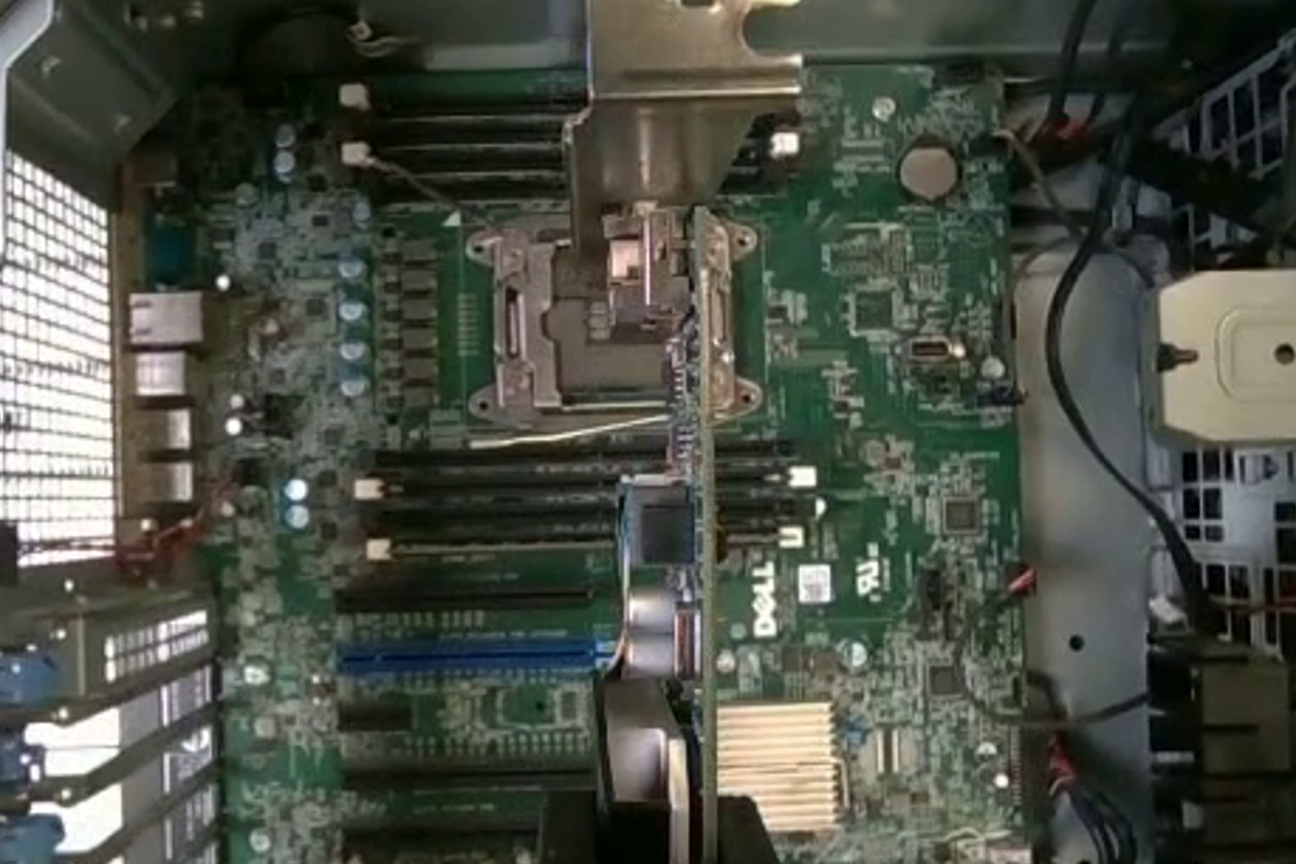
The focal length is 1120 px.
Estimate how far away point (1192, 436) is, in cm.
31.7
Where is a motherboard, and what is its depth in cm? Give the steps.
Location: (436, 396)
Opposite edges: (214, 507), (1015, 484)
Size in the image = sqrt((1015 - 214)^2 + (507 - 484)^2) = 801 px
True size ≈ 28.0 cm
Depth = focal length * true size / size in the image = 1120 * 28.0 / 801 = 39.2 cm
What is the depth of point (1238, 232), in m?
0.363
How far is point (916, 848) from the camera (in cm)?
39.2
